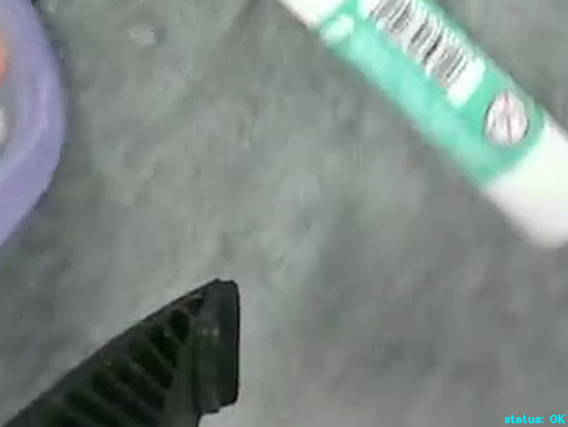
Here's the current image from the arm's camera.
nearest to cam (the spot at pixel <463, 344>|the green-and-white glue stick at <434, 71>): The green-and-white glue stick at <434, 71>.
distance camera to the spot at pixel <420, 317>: 184 millimeters.
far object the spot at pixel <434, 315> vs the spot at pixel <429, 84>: The spot at pixel <434, 315>.
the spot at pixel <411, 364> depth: 186 millimeters.
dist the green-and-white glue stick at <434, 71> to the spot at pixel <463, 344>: 66 millimeters.
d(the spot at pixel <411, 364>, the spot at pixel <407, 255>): 25 millimeters.
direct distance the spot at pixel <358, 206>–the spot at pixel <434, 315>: 31 millimeters.
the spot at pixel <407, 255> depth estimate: 180 millimeters.
